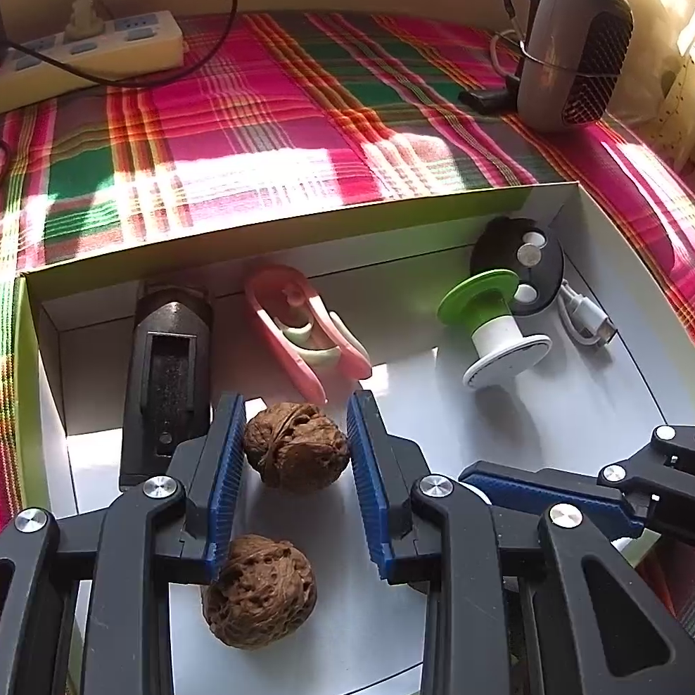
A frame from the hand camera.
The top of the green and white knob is 3.3 cm above the tabletop.
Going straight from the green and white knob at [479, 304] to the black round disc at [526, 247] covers 4.0 cm.
